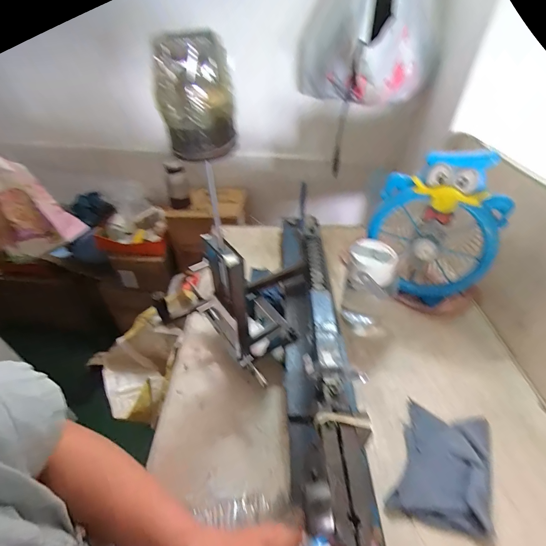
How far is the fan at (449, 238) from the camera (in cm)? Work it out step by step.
Endpoints: (434, 151), (434, 308)
Actual span ≈ 30.3 cm
Apparent span = 308 − 151 = 157 px
Focal length ≈ 310 px
Depth = focal length × actual span / apparent span = 310 × 30.3 / 157 = 59.8 cm
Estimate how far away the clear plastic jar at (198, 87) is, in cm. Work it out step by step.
Endpoints: (187, 30), (204, 161)
Actual span ≈ 10.6 cm
Apparent span = √((204 − 187)² + (161 − 30)²) = 132 px
Depth = focal length × actual span / apparent span = 310 × 10.6 / 132 = 24.9 cm
